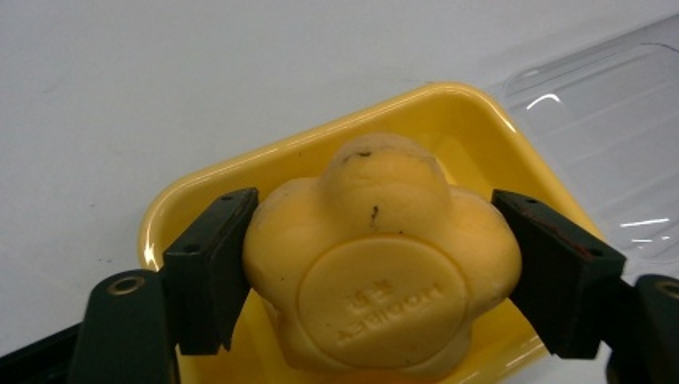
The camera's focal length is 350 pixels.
(1) Compared with the small yellow tray at <242, 165>, is the lid at <609, 135> closer to the camera?
Solution: No.
(2) I want to know how far the pale yellow flower-shaped block at <377, 264> is from the camera. I need it in millimetres. No need to be exact.
Solution: Looks like 67 mm.
(3) how far is the spot at pixel <429, 96> from the spot at pixel <540, 167> in real life
I need it in millimetres. No need to be exact.
Solution: That's roughly 44 mm.
(4) Let me know the depth of the spot at pixel <188, 319>. I need it in millimetres. No need to be exact.
Solution: It's roughly 67 mm from the lens.
(5) Where along the depth axis is the spot at pixel <308, 250>, counting from the camera, in millimetres? No need to be exact.
Solution: 68 mm from the camera.
(6) How far from the camera would you say the spot at pixel <564, 56> is, in millimetres? No need to be exact.
Solution: Somewhere near 184 mm.
